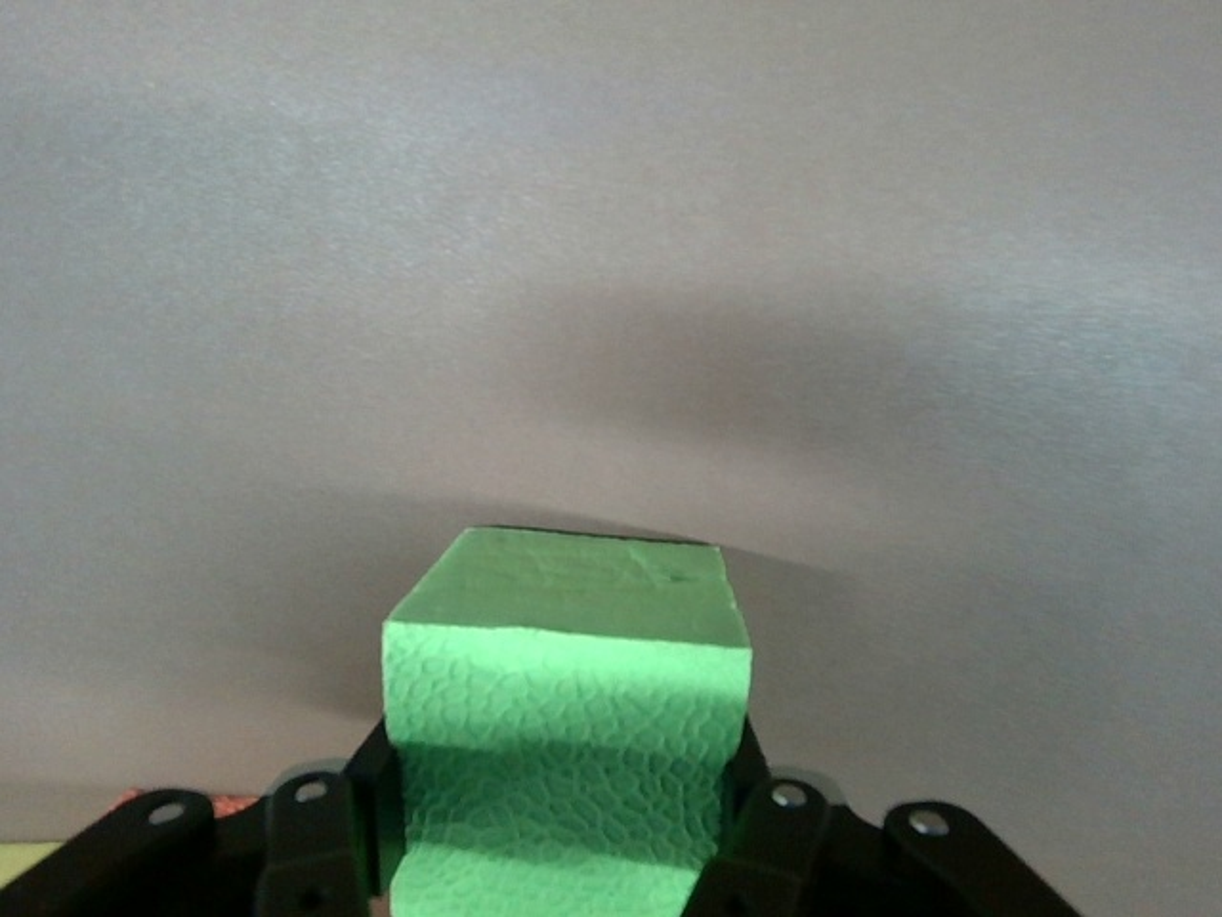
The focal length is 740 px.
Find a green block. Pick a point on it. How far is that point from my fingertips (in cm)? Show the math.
Where the fingertips would meet: at (570, 746), depth: about 16.4 cm
Green block: at (566, 673), depth: about 12.2 cm
Forward = object depth - fingertip depth = 12.2 - 16.4 = -4.2 cm
Right of the fingertips: about 0.2 cm
Down from the fingertips: about -2.8 cm
Distance = sqrt(forward^2 + right^2 + down^2) = sqrt((-4.2)^2 + 0.2^2 + (-2.8)^2) = 5.1 cm
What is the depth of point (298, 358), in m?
0.172
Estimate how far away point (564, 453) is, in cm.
17.4
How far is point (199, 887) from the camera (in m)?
0.102
